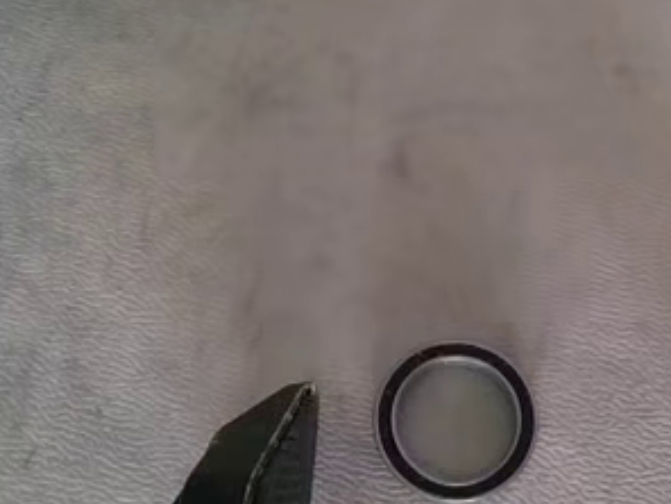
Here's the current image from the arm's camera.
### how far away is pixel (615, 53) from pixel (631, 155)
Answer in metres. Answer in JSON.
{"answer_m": 0.016}

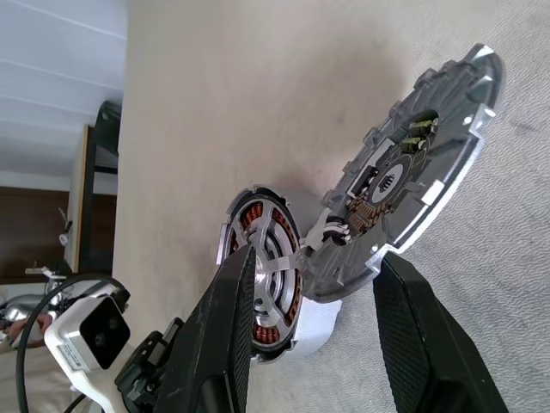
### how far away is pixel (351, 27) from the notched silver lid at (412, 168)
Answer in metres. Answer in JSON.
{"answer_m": 0.122}

